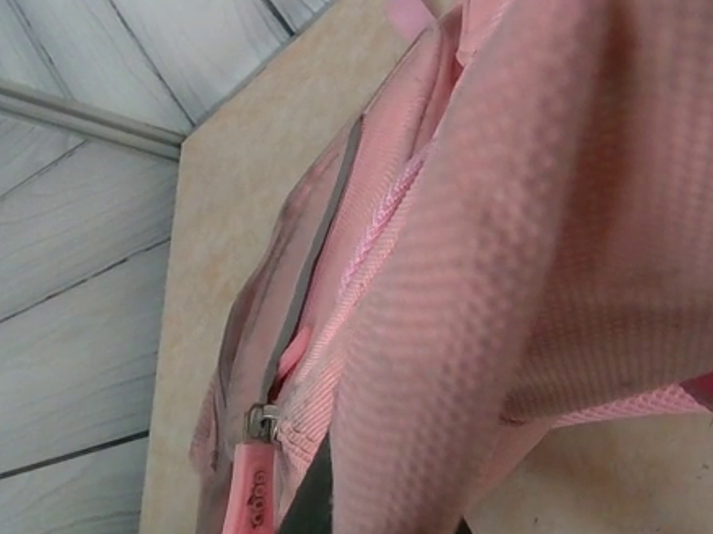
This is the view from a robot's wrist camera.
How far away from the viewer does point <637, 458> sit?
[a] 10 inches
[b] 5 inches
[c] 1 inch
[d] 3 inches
[a] 10 inches
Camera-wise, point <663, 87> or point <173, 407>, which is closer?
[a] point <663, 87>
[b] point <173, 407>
[a] point <663, 87>
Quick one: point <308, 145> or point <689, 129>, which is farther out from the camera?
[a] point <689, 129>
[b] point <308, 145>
[b] point <308, 145>
